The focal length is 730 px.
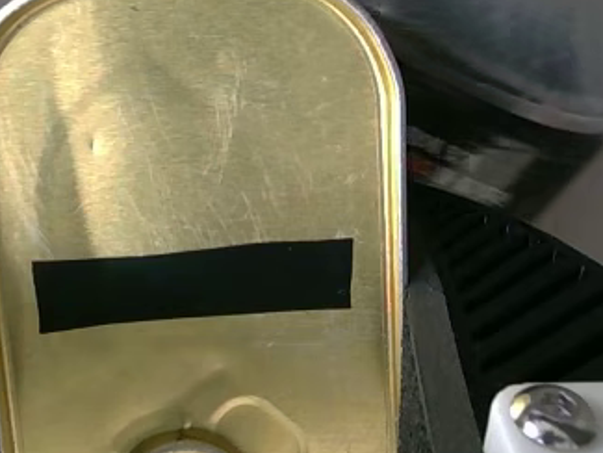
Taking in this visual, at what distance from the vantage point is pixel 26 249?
9.0cm

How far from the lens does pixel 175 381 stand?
0.316 feet

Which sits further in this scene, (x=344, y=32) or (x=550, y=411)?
(x=344, y=32)

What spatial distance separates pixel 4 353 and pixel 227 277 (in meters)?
0.029

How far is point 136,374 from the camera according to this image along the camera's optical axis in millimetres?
95

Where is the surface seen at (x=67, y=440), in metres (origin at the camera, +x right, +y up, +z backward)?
(-0.030, -0.027, -0.095)

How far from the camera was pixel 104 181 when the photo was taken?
0.090m

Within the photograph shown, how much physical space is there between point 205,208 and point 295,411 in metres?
0.029

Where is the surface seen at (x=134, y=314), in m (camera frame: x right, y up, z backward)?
(-0.021, -0.011, -0.094)

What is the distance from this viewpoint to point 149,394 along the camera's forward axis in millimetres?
96

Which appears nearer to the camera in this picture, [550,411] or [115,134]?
[550,411]

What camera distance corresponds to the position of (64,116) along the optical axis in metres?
0.088

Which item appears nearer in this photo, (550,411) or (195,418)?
(550,411)

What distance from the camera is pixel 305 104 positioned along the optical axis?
3.63 inches

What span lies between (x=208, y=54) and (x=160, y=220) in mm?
22

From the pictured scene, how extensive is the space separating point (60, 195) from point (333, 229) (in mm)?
35

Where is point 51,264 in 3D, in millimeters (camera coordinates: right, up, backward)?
(-32, -5, -91)

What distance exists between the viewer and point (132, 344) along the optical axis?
0.095m

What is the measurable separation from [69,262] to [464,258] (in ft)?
0.166

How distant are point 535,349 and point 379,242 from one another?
2.4 centimetres

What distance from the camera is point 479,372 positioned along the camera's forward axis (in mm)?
79
